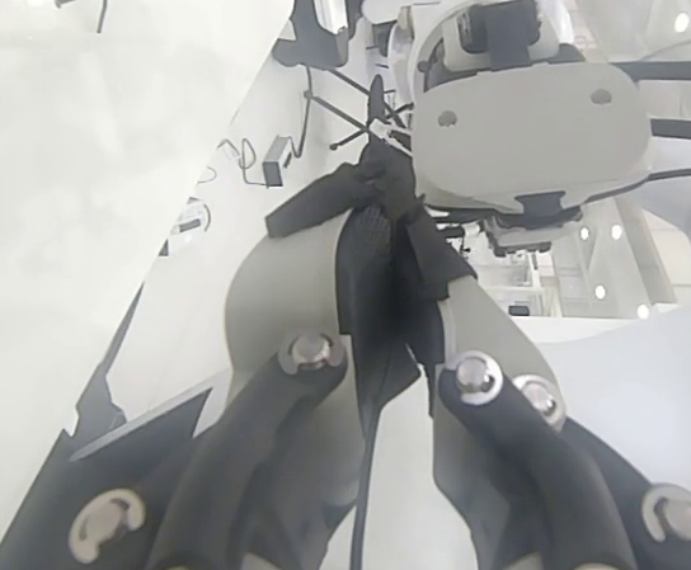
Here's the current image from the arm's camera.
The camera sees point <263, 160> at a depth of 270.0 cm.
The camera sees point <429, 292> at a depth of 11.5 cm.
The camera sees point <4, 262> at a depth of 28.4 cm.
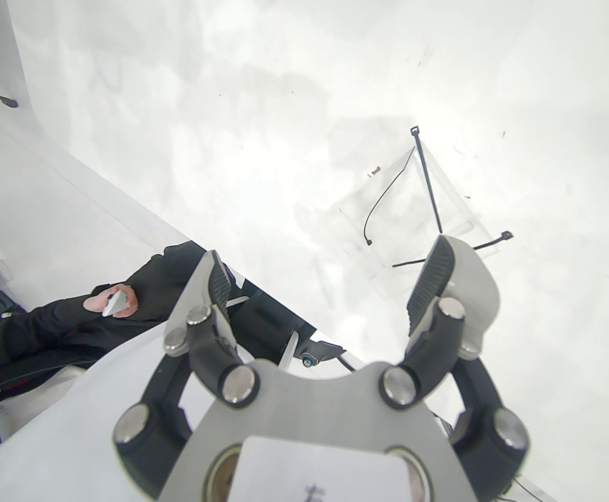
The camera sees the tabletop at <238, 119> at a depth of 20.9 cm.
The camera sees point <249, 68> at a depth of 18.8 cm.
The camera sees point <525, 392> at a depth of 21.2 cm.
